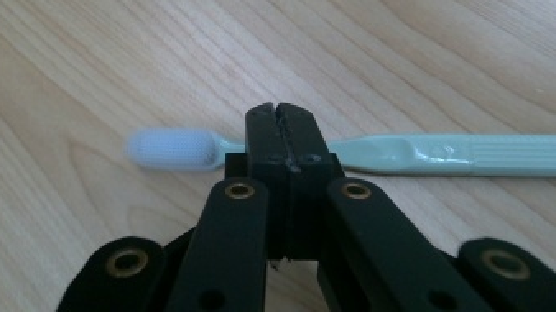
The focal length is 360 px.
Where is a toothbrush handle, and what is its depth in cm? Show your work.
Pixel: (477, 155)
Edges: (497, 135), (497, 174)
Apparent span = 174 - 135 = 39 px
Real span ≈ 1.2 cm
Depth = focal length × real span / apparent span = 360 × 1.2 / 39 = 11.1 cm
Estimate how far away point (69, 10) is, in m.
0.137
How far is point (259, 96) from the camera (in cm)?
12.1
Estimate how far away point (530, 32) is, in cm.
12.3
